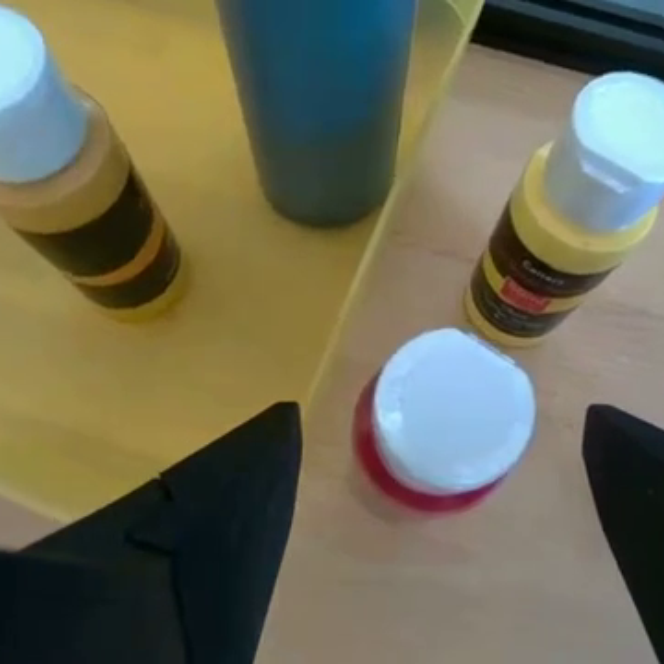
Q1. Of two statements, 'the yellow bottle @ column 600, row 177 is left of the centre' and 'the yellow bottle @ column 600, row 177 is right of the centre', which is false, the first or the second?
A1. the first

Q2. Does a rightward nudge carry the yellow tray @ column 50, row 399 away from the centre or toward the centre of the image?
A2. toward the centre

